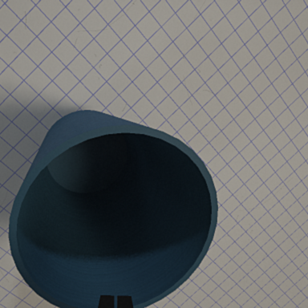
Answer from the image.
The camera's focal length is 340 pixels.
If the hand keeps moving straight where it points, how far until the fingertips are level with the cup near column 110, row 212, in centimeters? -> roughly 9.3 cm
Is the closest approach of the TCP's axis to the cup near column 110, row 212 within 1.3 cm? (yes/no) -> no
